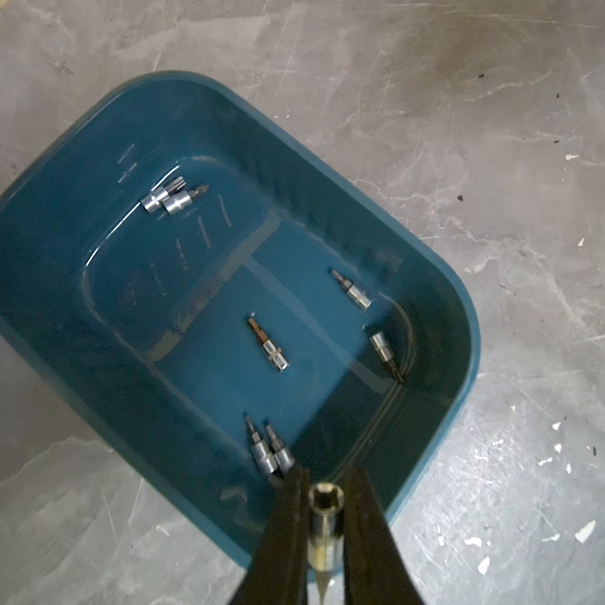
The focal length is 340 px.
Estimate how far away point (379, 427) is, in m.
0.215
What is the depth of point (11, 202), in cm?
17.1
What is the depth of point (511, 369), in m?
0.236
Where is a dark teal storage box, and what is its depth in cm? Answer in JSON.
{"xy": [118, 293], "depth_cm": 22.5}
